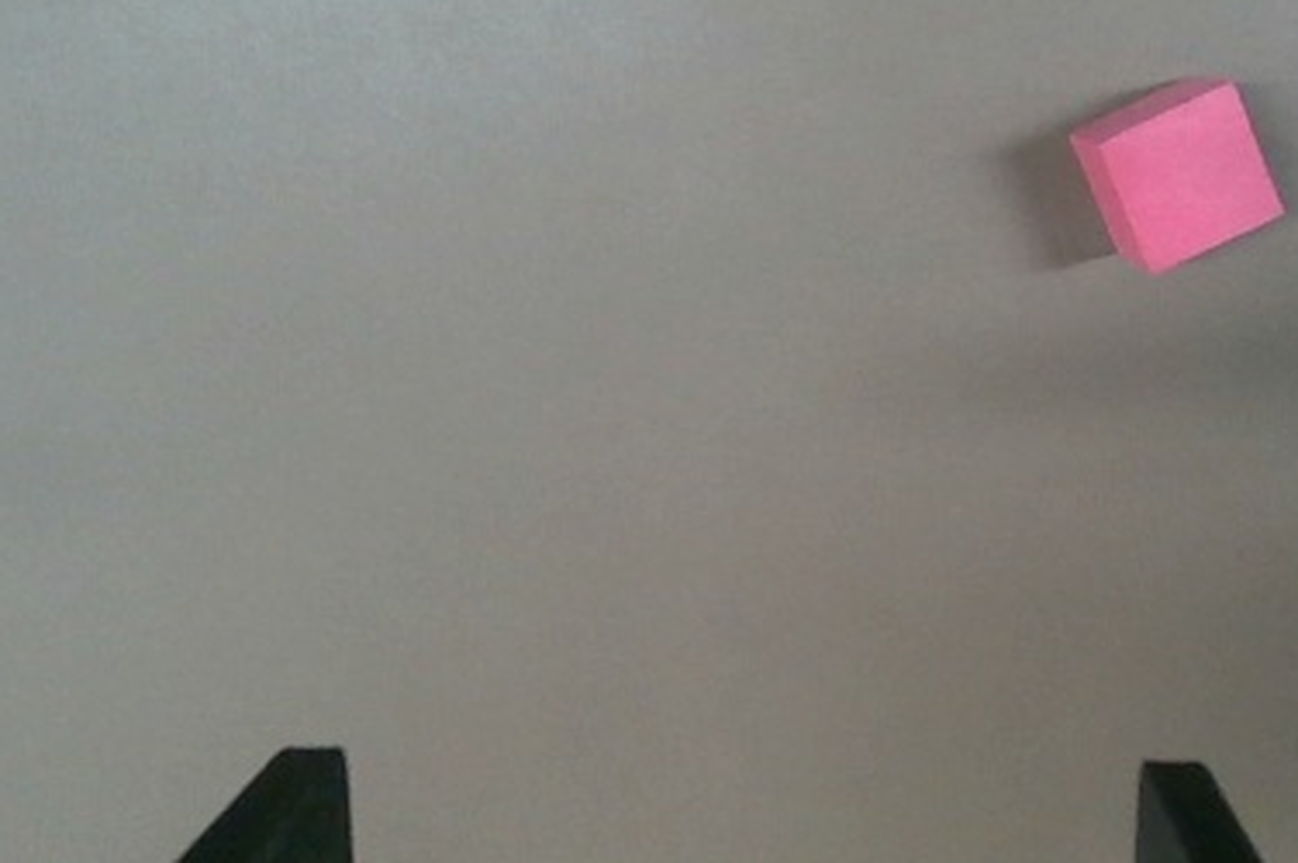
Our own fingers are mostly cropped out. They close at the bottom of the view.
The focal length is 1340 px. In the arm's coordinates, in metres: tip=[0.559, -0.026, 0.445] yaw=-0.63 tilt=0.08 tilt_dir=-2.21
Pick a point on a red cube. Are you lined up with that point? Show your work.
Red cube: at (1171, 170)
Spot straight below the gripper: (807, 298)
Offset right in the picture ≈ 0.149 m
Offset up in the picture ≈ 0.058 m
Picture right, in the arm's axes = (cos(yaw), sin(yaw)) = (cos(-0.63), sin(-0.63)) = (0.808, -0.589)
Picture up, in the arm's axes = (-sin(yaw), cos(yaw)) = (0.589, 0.808)
Move = offset right · picture right + offset up · picture up = 0.149 · (0.808, -0.589) + 0.058 · (0.589, 0.808) = (0.155, -0.041) m
Goal = tip + move = (0.559, -0.026) + (0.155, -0.041) = (0.714, -0.067) m
Distance to move = √(0.155² + (-0.041)²) = 0.160 m
Lined up (within 0.02 m)? 0.160 ≥ 0.02, so no
